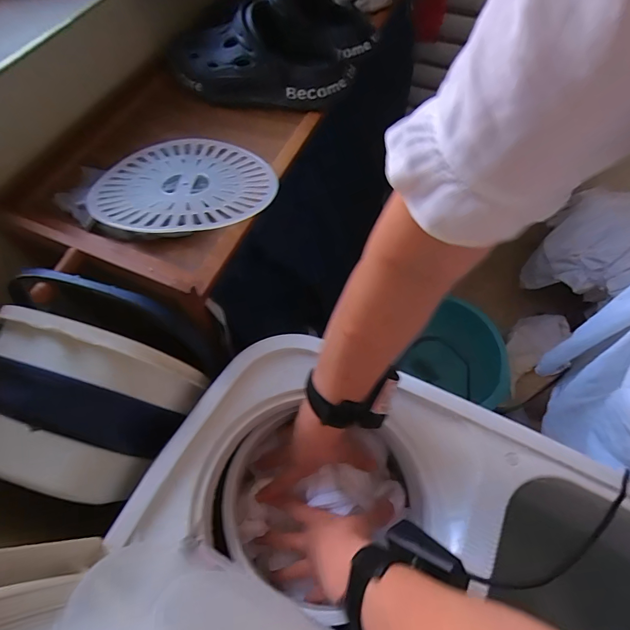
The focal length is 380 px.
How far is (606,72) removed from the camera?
15.0 cm

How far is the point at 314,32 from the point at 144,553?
2.326 feet

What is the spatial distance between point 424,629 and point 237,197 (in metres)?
0.441

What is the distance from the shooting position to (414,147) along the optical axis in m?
0.215

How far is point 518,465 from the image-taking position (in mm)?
400

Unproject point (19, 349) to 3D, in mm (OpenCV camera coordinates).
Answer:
(-292, 34, 374)

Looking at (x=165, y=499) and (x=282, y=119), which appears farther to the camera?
(x=282, y=119)

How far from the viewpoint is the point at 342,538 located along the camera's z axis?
0.365 m

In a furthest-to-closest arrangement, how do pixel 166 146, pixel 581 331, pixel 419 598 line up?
pixel 581 331 > pixel 166 146 > pixel 419 598

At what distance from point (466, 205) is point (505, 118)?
1.72 inches

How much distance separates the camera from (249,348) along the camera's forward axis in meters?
0.451

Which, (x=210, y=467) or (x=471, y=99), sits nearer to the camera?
(x=471, y=99)

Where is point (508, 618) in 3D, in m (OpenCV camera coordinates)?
(0.115, 0.181, 0.225)

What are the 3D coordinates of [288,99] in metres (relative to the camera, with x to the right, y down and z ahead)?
(-0.040, -0.325, 0.569)

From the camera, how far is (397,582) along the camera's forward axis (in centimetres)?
28.1

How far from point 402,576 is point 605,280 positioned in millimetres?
1126

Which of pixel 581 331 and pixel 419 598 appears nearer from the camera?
pixel 419 598

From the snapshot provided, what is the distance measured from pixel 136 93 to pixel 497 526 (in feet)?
2.373

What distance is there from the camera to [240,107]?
58.5 cm

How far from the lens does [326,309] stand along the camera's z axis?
872mm

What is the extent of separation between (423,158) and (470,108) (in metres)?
0.033

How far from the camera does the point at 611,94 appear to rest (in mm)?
158

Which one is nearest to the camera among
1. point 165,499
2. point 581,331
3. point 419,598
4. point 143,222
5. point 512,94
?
point 512,94
